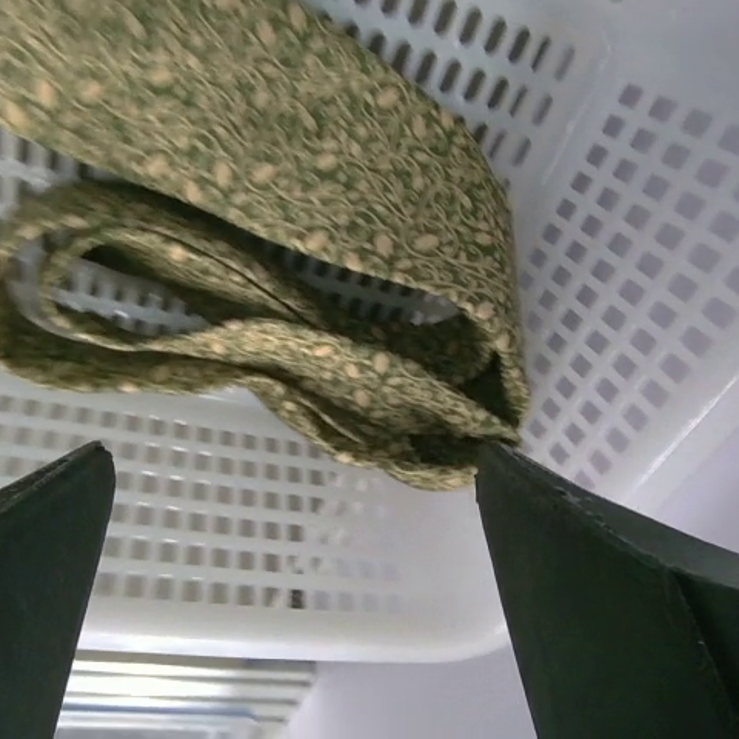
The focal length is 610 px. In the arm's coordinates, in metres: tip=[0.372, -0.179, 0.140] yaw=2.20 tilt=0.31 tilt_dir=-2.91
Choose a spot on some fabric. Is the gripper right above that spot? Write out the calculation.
Fabric: at (245, 114)
Spot straight below the gripper: (271, 318)
Gap right in the picture ~ -0.006 m
Gap up in the picture ~ 0.061 m
Picture right, in the arm's axes = (cos(yaw), sin(yaw)) = (cos(2.20), sin(2.20)) = (-0.589, 0.808)
Picture up, in the arm's axes = (-sin(yaw), cos(yaw)) = (-0.808, -0.589)
Move = gap right * picture right + gap up * picture up = -0.006 * (-0.589, 0.808) + 0.061 * (-0.808, -0.589) = (-0.046, -0.041) m
Goal = tip + move = (0.372, -0.179) + (-0.046, -0.041) = (0.326, -0.220) m
Distance to move = sqrt((-0.046)**2 + (-0.041)**2) = 0.062 m
Lined up (within 0.02 m)? 0.062 >= 0.02, so no
